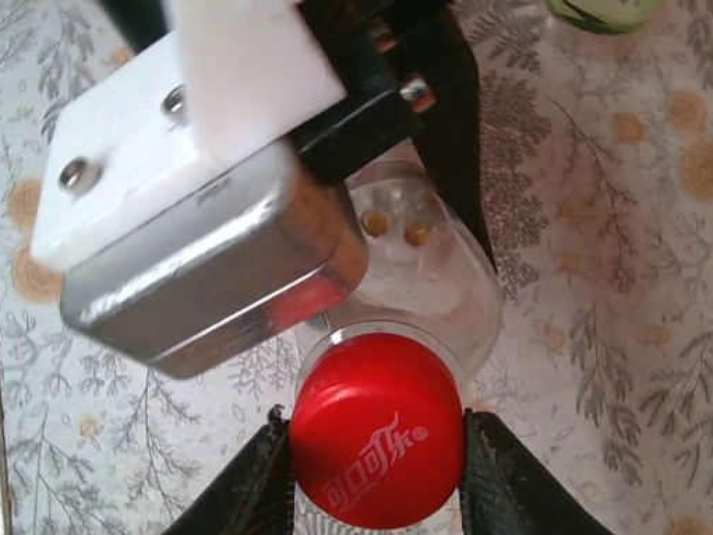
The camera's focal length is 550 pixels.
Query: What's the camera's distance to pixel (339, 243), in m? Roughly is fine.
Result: 0.08 meters
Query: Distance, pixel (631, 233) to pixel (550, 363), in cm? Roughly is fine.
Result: 9 centimeters
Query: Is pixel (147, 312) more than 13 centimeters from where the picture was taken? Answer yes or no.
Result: no
